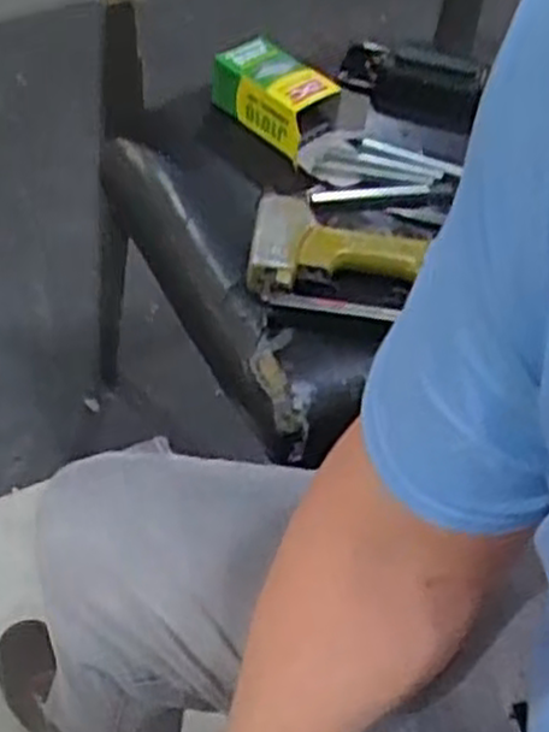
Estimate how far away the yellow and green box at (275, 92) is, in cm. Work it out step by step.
Edge pixels: (216, 54), (295, 161)
Real size ≈ 13.0 cm
Size in the image = sqrt((295 - 216)^2 + (161 - 54)^2) = 133 px
Focal length ≈ 920 px
Depth = focal length * real size / size in the image = 920 * 13.0 / 133 = 89.9 cm
